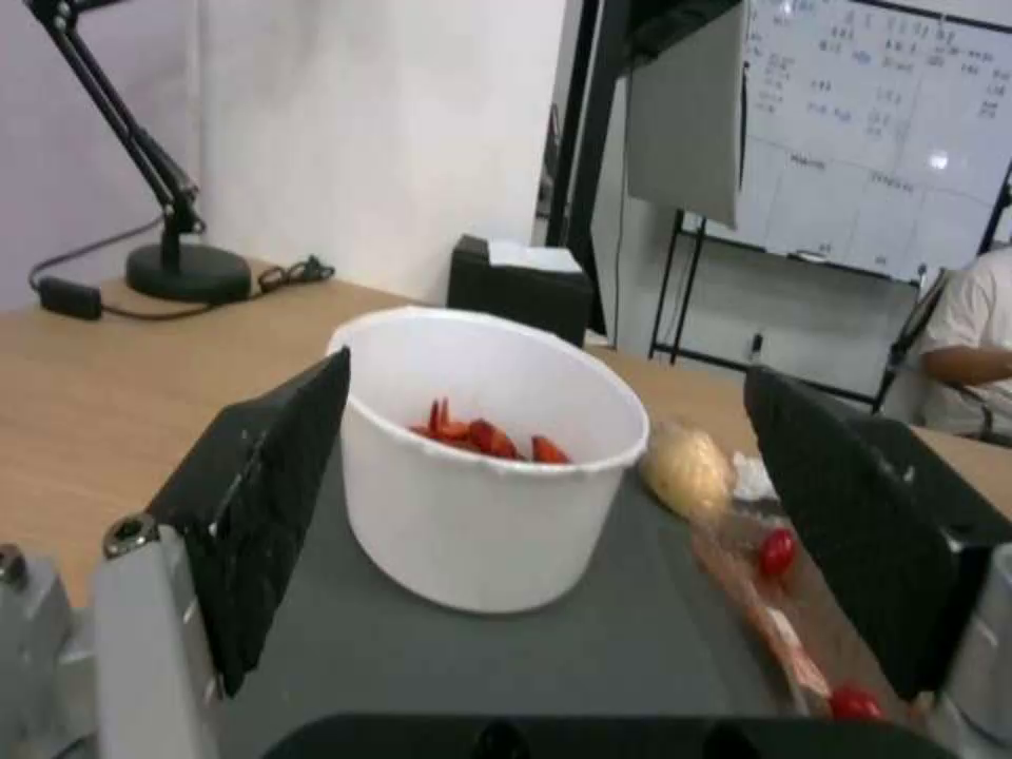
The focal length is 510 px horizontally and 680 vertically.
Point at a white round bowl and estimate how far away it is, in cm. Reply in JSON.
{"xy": [483, 533], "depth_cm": 30.0}
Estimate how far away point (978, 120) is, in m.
2.64
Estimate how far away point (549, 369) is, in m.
0.46
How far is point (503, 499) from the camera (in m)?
0.29
